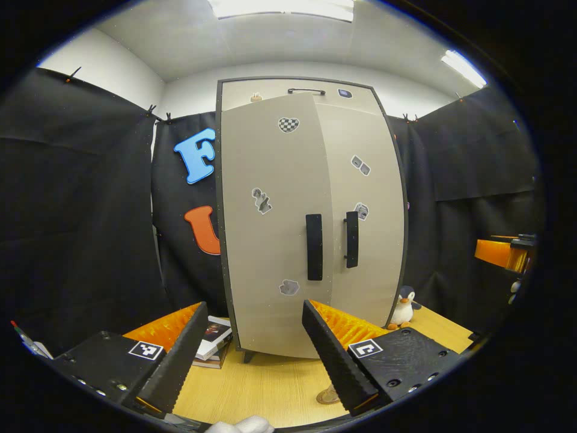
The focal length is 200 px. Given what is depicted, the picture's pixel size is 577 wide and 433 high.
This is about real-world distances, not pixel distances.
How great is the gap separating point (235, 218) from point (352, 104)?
0.51 m

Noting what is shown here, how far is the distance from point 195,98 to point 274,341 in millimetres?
2023

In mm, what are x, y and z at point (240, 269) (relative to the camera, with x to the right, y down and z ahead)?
(-107, 136, 410)

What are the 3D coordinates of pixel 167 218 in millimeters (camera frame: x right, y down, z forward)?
(-665, 7, 916)

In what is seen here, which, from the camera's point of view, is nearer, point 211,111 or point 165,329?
point 165,329

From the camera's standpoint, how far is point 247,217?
0.40 metres

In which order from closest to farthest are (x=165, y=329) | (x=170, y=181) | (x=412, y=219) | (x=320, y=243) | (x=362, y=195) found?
(x=165, y=329) < (x=320, y=243) < (x=362, y=195) < (x=170, y=181) < (x=412, y=219)

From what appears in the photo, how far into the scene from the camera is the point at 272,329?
41.0 cm

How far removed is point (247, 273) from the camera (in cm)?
40.8

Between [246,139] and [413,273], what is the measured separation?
1.26 meters

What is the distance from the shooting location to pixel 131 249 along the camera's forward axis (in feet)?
2.27

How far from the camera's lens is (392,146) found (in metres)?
0.45

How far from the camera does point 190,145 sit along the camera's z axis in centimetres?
93.1

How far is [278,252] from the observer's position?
393 millimetres

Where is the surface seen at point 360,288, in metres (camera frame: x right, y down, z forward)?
(0.194, 0.204, 0.439)

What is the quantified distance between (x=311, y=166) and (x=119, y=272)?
36.50 inches

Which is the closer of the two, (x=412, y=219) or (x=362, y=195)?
(x=362, y=195)

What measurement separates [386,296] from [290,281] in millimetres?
310

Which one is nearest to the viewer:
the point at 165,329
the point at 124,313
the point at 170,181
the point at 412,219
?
the point at 165,329

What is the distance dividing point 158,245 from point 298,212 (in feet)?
3.10

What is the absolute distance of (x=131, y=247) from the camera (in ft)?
2.27

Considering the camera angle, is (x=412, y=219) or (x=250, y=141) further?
(x=412, y=219)

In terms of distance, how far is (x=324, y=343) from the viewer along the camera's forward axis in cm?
9.0
